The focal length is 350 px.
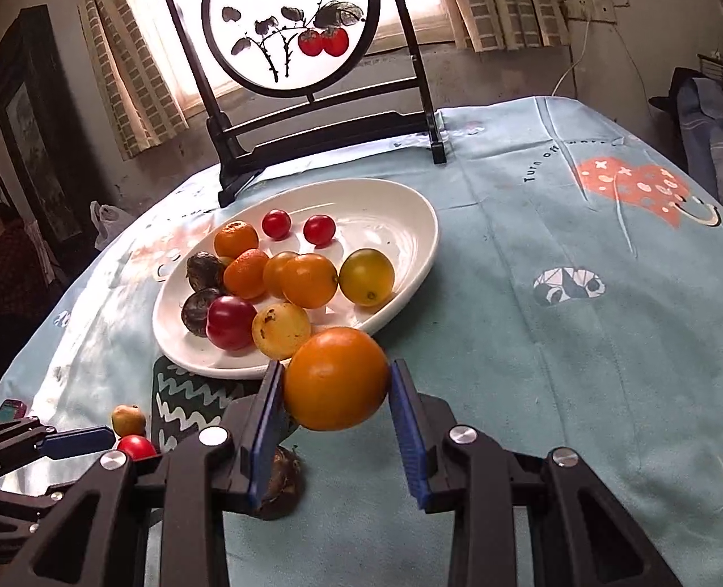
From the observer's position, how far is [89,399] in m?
0.25

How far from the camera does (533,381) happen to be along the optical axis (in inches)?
6.71

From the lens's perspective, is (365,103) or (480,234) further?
(365,103)

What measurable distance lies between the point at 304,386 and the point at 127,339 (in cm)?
29.9

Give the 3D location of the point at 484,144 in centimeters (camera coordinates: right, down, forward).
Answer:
(17.1, -20.2, 42.6)

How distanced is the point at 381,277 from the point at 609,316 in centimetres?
14.8

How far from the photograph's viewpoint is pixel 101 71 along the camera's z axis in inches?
31.52

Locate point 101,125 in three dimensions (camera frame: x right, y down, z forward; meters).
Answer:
(-1.190, -0.772, 1.135)

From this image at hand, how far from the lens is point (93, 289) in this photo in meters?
0.41

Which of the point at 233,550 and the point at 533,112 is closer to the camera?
the point at 233,550

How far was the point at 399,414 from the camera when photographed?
98 mm

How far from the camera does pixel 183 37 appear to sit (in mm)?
397

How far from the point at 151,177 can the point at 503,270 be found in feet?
5.13

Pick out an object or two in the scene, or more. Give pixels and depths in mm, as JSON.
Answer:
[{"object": "white oval plate", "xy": [401, 212], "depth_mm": 311}, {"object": "light blue cloth", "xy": [599, 354], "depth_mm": 160}, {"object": "orange fruit", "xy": [337, 378], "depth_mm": 106}]

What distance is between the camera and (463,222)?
30.3 centimetres

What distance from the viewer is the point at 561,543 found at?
0.149 feet

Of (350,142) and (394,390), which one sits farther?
(350,142)

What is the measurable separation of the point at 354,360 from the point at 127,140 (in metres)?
1.30
